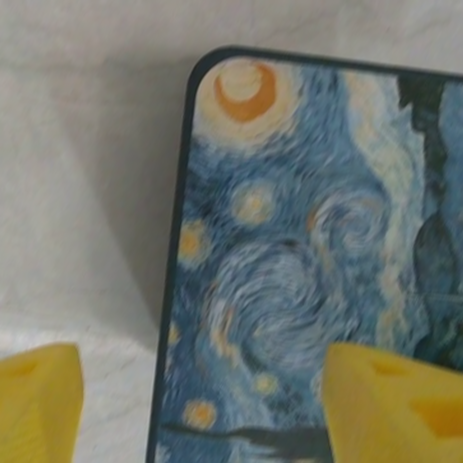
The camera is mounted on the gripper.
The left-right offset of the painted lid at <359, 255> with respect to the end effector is 54 mm to the right.
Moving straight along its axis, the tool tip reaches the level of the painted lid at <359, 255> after 74 mm.
